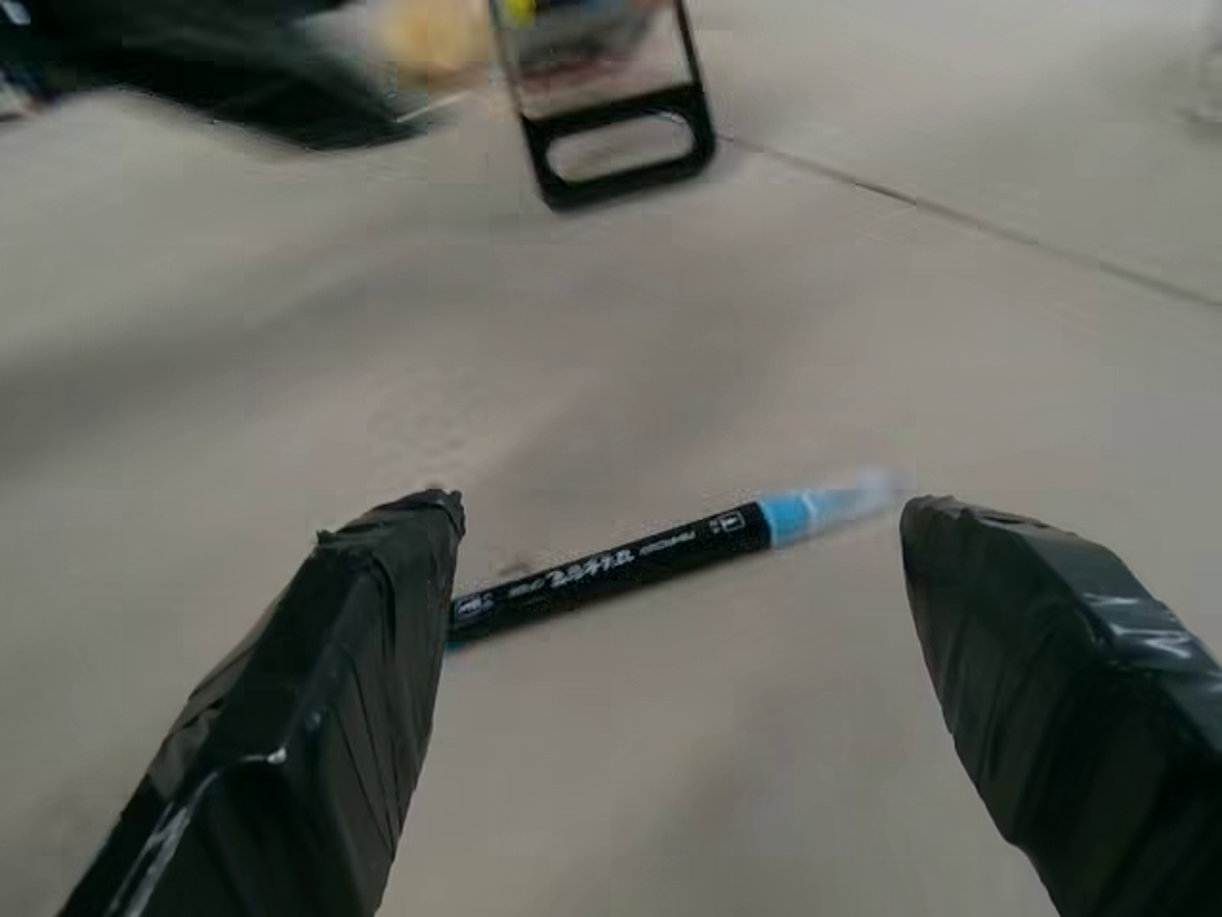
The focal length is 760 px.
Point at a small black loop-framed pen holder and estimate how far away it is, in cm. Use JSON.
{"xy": [592, 65], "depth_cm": 29.4}
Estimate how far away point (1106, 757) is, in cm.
6.0
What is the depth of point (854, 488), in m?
0.183
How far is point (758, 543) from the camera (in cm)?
17.4
